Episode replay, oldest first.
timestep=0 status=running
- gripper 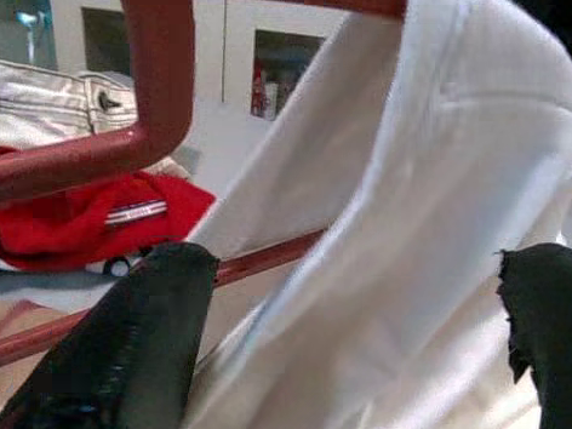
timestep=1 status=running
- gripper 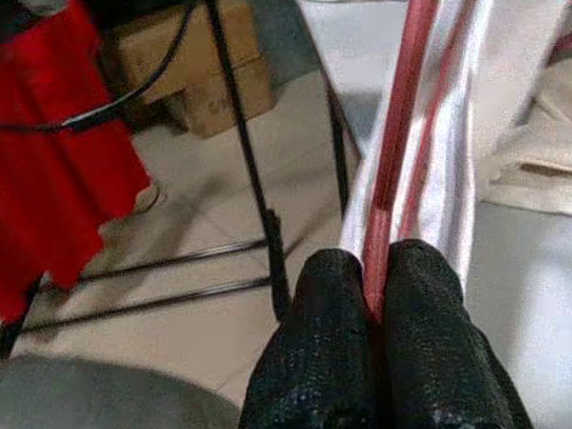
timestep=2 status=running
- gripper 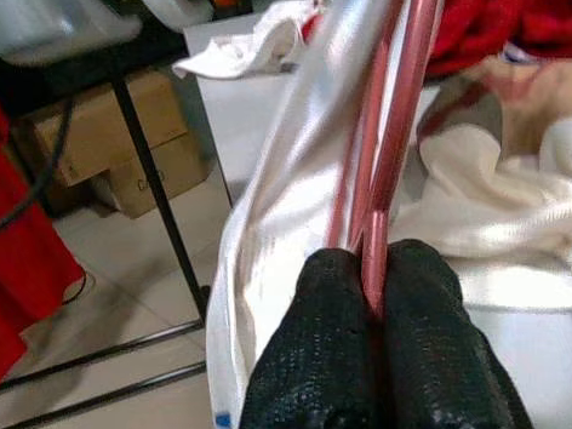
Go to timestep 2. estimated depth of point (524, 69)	305 mm.
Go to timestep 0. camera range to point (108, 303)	75 mm.
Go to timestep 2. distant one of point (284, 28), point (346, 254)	Point (284, 28).
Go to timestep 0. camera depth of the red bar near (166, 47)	68 mm.
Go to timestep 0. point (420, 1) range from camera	70 mm.
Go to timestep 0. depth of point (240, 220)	99 mm.
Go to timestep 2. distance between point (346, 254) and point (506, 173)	189 mm.
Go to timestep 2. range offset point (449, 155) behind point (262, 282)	109 mm.
